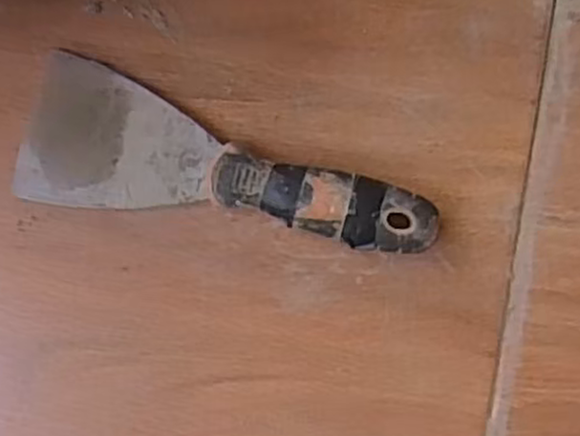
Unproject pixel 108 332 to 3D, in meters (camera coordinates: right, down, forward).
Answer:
(-0.088, 0.056, 0.354)

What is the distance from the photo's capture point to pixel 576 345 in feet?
1.204

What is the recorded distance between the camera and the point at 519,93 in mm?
367

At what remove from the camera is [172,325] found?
14.04 inches

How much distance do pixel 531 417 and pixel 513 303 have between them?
0.189 ft

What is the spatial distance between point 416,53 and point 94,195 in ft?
0.572

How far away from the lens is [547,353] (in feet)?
1.203

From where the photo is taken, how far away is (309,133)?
363 millimetres

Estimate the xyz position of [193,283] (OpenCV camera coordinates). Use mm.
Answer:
(-47, 32, 358)

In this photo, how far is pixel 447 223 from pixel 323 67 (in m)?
0.099

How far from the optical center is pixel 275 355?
0.361m

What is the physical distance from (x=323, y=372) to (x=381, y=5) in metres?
0.185

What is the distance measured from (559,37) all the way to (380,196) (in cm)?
12.9

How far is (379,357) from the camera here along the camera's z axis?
36.2 cm

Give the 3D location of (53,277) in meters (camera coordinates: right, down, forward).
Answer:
(-0.115, 0.029, 0.355)

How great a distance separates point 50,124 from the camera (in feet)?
1.166

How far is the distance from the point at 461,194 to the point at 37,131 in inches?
8.32

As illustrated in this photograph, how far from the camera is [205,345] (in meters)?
0.358
